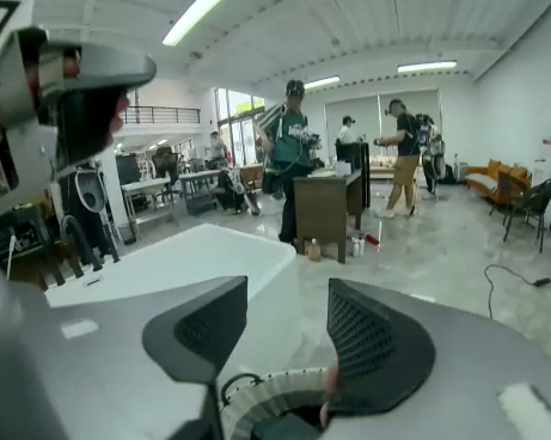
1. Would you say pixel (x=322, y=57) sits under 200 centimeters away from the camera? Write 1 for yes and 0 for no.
0
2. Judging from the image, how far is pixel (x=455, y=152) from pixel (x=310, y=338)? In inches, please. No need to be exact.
211
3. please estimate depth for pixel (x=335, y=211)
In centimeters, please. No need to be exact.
139
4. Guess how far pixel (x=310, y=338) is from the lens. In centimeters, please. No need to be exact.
93
